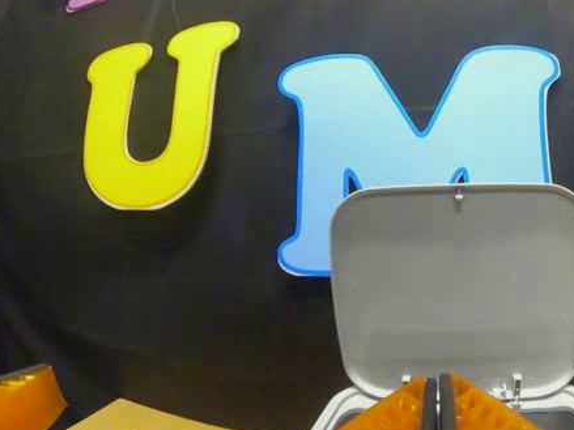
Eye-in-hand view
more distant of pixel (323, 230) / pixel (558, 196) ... pixel (323, 230)
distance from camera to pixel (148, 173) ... 57.9 cm
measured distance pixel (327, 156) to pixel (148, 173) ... 26.9 cm
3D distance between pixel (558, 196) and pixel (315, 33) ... 41.0 cm
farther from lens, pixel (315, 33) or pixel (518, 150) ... pixel (315, 33)
